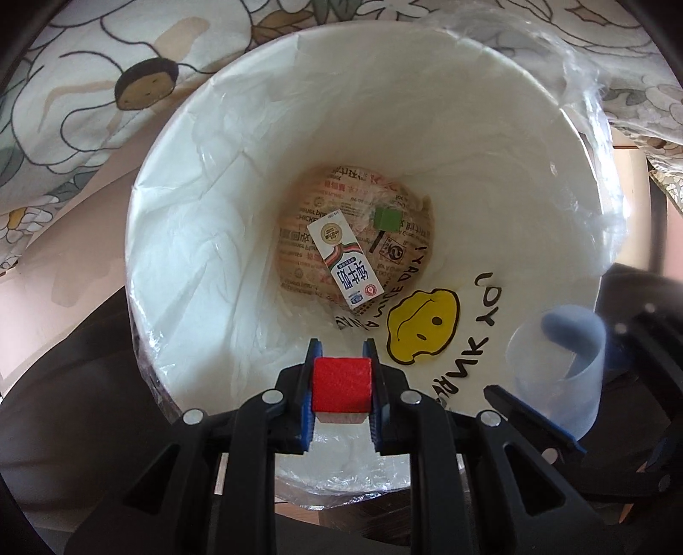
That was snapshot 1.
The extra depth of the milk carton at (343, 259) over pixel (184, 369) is 227mm.
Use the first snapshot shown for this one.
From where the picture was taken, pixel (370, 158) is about 258mm away.
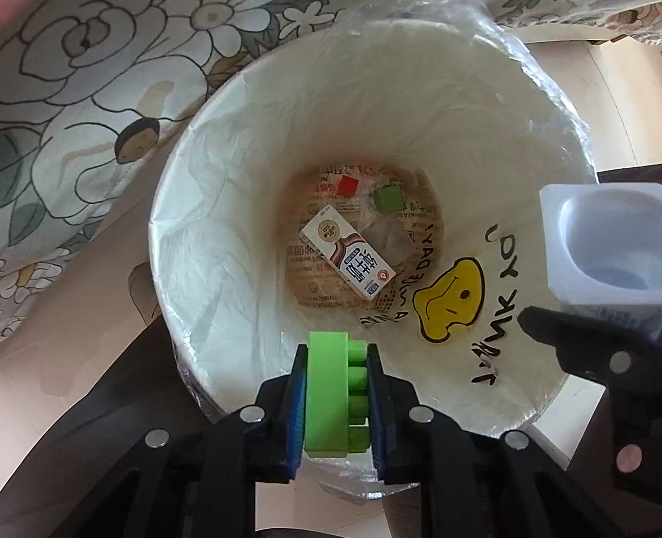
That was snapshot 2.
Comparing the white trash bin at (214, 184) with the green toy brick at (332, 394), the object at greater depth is the white trash bin.
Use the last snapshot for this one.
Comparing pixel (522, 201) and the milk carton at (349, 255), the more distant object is the milk carton at (349, 255).
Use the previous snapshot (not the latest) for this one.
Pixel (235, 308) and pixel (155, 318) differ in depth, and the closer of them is pixel (155, 318).
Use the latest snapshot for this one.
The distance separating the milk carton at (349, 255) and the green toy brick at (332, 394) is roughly 281mm.
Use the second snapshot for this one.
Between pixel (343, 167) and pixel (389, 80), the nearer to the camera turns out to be pixel (389, 80).
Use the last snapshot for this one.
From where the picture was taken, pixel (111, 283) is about 422mm away.
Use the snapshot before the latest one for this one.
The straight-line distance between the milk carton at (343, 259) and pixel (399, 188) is 121mm.
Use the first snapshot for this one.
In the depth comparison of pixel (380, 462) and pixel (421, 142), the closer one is pixel (380, 462).
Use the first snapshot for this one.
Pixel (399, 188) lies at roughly 325mm from the camera.
